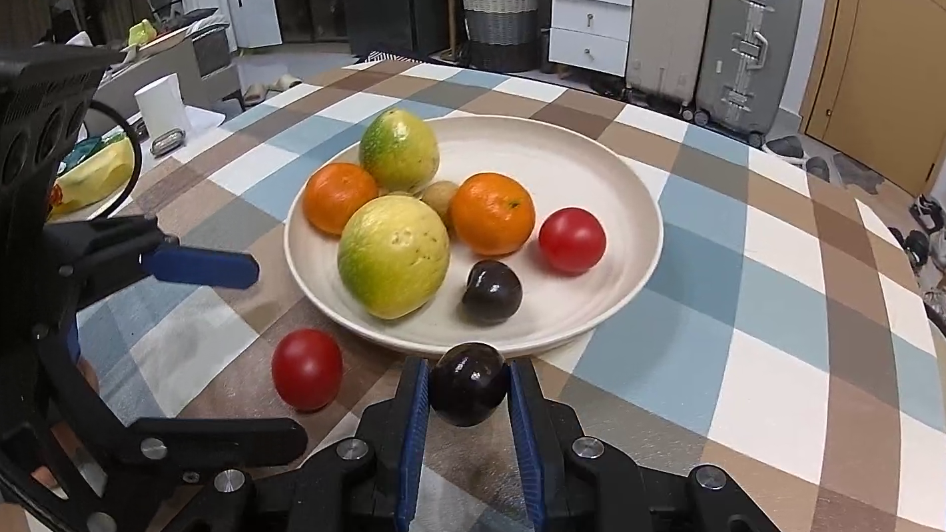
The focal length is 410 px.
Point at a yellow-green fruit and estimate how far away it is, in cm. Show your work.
Pixel: (394, 248)
Edges: (352, 294), (435, 214)
Span in pixels = √((435 - 352)² + (294 - 214)²) = 115 px
Actual span ≈ 4.8 cm
Distance from the camera = focal length × actual span / span in pixels = 410 × 4.8 / 115 = 17.1 cm
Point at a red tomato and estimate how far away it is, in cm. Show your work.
Pixel: (571, 236)
Edges: (554, 212), (590, 267)
Span in pixels = √((590 - 554)² + (267 - 212)²) = 66 px
Actual span ≈ 3.2 cm
Distance from the camera = focal length × actual span / span in pixels = 410 × 3.2 / 66 = 19.9 cm
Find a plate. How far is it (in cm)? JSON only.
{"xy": [556, 164], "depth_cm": 26.7}
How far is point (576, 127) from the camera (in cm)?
33.5
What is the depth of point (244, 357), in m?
0.175
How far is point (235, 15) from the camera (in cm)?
262.3
